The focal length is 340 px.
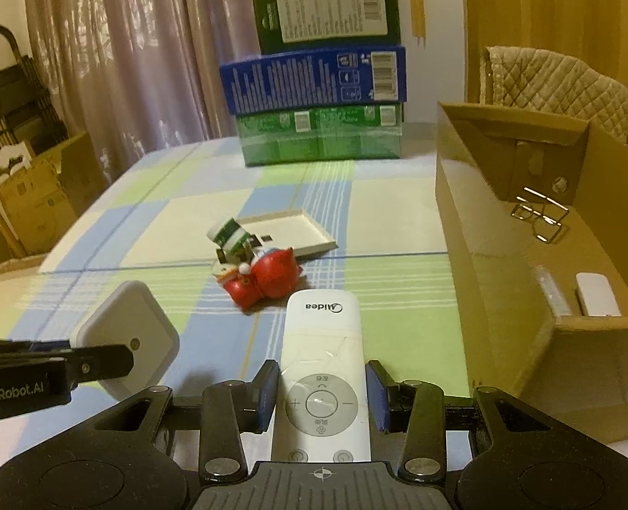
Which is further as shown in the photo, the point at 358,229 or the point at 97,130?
the point at 97,130

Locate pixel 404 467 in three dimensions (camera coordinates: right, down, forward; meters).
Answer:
(0.017, 0.039, 0.053)

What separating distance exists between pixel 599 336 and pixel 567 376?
0.03 metres

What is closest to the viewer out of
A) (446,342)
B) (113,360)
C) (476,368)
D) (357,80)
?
(113,360)

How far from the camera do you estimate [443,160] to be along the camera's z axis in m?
0.33

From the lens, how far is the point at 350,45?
0.43 meters

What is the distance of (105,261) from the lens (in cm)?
41.5

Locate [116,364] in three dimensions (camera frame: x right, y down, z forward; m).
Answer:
(-0.111, 0.058, 0.161)

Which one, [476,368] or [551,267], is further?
[551,267]

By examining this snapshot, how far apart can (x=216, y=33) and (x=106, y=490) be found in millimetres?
1615

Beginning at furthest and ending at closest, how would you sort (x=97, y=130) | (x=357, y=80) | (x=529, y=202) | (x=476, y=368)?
(x=97, y=130) → (x=357, y=80) → (x=529, y=202) → (x=476, y=368)

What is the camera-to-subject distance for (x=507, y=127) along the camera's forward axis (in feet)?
1.11

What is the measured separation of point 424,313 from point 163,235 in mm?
353

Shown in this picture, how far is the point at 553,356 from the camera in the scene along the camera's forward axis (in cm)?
10.1

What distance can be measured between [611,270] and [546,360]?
30.0 centimetres

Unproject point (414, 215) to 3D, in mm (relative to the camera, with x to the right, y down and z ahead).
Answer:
(119, -48, 398)

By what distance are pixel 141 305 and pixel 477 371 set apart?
0.22 metres

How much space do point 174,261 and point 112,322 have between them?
0.741 feet

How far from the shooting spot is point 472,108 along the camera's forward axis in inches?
13.30

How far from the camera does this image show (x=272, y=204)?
46.0 centimetres

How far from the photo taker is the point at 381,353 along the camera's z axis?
0.825 feet

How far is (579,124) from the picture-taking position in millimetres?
306
